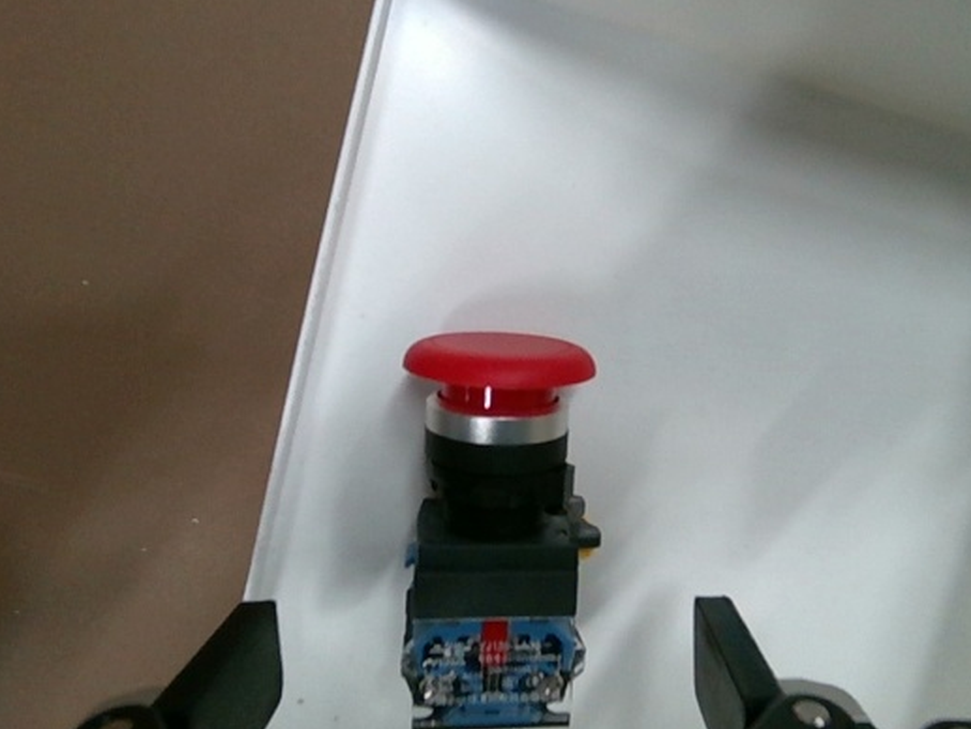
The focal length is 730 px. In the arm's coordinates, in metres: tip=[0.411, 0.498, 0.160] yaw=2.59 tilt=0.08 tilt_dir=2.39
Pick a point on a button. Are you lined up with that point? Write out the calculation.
Button: at (494, 525)
Where the gripper would land: (486, 613)
Offset right in the picture: about 0.002 m
Offset up in the picture: about 0.024 m
Picture right, in the arm's axes = (cos(yaw), sin(yaw)) = (cos(2.59), sin(2.59)) = (-0.852, 0.524)
Picture up, in the arm's axes = (-sin(yaw), cos(yaw)) = (-0.524, -0.852)
Move = offset right * picture right + offset up * picture up = 0.002 * (-0.852, 0.524) + 0.024 * (-0.524, -0.852) = (-0.014, -0.019) m
Target = tip + move = (0.411, 0.498) + (-0.014, -0.019) = (0.397, 0.479) m
Distance to move = sqrt((-0.014)^2 + (-0.019)^2) = 0.024 m
Lined up (within 0.02 m)? 0.024 >= 0.02, so no
